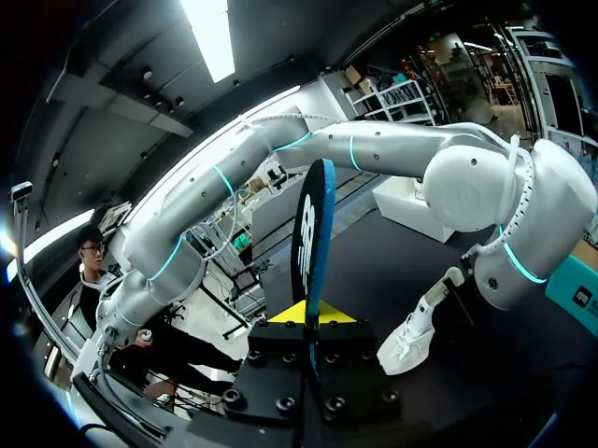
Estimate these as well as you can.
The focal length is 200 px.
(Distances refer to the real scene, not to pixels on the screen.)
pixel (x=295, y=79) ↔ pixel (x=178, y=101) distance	9.1 feet
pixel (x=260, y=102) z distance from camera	12.4 feet
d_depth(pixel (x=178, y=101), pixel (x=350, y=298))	5.9 feet
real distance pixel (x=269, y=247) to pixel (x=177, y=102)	11.7 feet
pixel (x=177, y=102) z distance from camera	8.0 feet
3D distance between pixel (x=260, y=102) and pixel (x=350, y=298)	15.5 feet
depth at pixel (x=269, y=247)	4.3 feet
